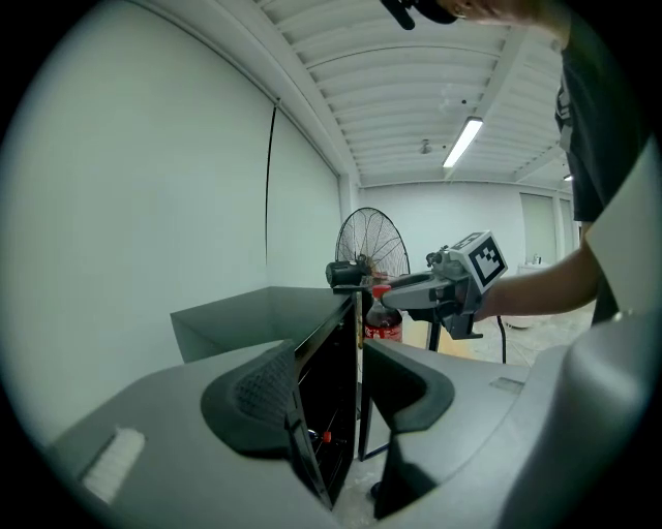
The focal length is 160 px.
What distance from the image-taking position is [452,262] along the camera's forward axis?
0.20m

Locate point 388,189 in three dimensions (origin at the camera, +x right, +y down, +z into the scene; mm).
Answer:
(1256, -1631, 3128)

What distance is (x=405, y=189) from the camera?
3.02m

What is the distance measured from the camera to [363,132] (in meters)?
1.85

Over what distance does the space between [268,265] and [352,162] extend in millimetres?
2452

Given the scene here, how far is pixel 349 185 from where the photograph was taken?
8.372ft

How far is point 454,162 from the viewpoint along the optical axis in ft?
5.78

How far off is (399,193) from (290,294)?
3465 millimetres

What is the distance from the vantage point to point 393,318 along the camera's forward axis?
0.22 metres

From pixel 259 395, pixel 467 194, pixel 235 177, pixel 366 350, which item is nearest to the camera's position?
pixel 259 395

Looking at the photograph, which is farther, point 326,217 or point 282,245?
point 326,217

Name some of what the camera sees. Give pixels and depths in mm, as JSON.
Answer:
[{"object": "bottle", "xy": [381, 321], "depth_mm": 226}]

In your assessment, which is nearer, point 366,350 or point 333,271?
point 366,350

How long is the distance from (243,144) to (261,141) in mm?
194

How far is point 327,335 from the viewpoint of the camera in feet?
0.85

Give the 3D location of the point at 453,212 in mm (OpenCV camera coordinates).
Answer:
(2622, -1104, 2759)

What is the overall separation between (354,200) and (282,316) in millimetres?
2867

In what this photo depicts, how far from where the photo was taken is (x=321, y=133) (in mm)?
1502
